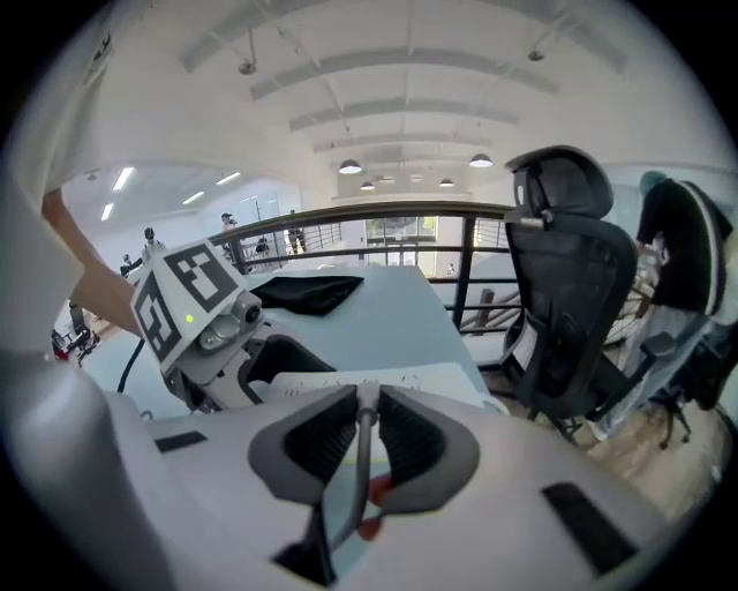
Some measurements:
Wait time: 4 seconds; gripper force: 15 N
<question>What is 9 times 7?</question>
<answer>63</answer>
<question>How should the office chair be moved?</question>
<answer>Roll it gently, clear of people</answer>
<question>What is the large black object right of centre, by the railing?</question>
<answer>It is a mesh office chair with a headrest.</answer>
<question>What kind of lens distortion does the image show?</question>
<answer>Strong fisheye distortion</answer>
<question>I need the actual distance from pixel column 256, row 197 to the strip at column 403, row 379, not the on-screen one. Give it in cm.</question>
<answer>640cm</answer>
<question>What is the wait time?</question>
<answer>The wait time is 4 seconds.</answer>
